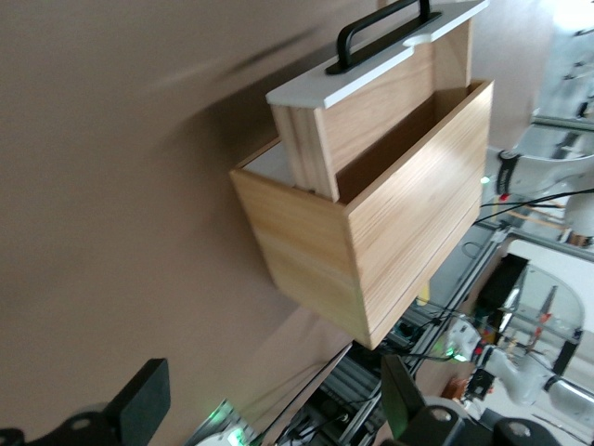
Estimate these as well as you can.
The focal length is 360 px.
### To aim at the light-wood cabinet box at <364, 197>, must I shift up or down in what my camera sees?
up

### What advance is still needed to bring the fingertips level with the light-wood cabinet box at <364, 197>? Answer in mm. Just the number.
216

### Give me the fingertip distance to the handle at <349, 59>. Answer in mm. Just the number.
288

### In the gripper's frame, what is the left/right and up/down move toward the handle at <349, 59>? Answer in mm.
57 to the right / 205 up

